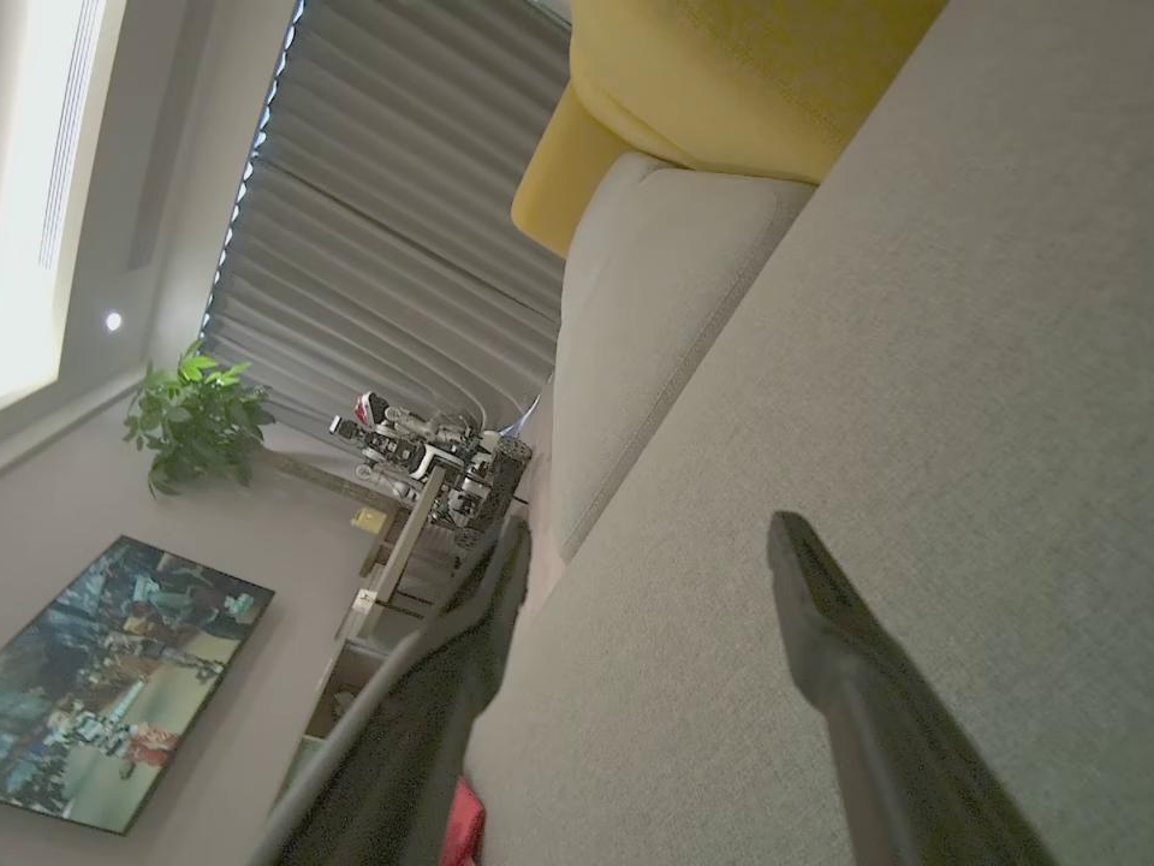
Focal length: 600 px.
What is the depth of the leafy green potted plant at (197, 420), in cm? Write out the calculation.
Real size ≈ 67.1 cm
Endpoints: (169, 494), (221, 362)
Apparent size = √((221 - 169)² + (494 - 362)²) = 142 px
Depth = focal length × real size / apparent size = 600 × 67.1 / 142 = 283.5 cm
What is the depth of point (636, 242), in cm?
108.8
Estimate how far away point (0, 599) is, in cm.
206.1
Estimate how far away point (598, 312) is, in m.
1.109
